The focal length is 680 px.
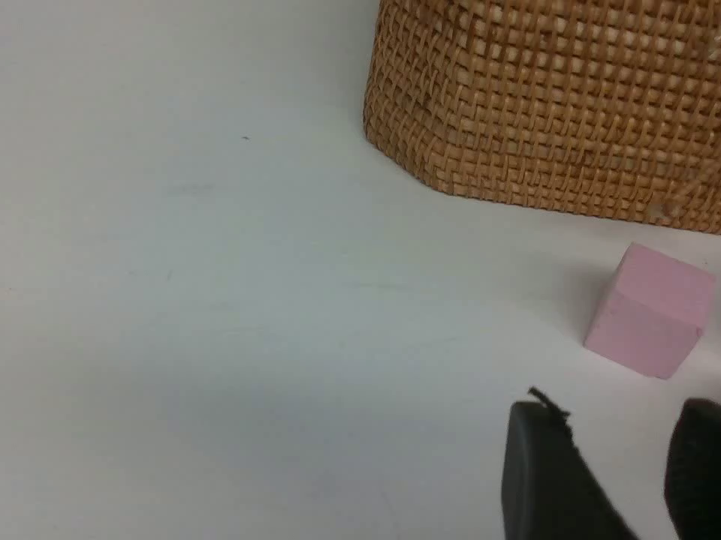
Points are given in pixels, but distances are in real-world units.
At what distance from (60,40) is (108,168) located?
4.91 inches

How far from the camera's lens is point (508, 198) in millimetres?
332

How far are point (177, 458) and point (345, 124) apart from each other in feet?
0.70

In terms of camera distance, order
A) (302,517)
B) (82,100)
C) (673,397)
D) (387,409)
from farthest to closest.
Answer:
(82,100), (673,397), (387,409), (302,517)

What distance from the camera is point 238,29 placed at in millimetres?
427

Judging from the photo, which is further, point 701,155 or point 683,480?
point 701,155

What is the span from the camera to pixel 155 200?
302 millimetres

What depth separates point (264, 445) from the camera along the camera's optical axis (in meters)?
0.22

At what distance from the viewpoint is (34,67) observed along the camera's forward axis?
363 mm

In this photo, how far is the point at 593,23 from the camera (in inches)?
10.75

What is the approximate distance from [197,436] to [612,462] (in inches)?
5.64

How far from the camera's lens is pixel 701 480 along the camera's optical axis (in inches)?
4.26

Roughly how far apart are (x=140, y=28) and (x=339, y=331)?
10.10 inches

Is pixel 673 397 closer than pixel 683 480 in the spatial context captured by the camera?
No

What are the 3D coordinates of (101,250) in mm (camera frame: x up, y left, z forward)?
(8, 105, 275)

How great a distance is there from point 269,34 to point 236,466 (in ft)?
0.98

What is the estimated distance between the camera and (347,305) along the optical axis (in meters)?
0.27

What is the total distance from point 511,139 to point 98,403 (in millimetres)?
205

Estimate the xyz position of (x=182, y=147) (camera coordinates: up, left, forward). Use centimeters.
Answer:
(6.0, 8.8, 33.3)

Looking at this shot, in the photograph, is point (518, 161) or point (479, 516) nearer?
point (479, 516)

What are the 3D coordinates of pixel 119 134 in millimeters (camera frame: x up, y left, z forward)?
(66, 118, 333)

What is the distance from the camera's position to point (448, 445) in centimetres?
23.4

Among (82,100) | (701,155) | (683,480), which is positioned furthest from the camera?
(82,100)
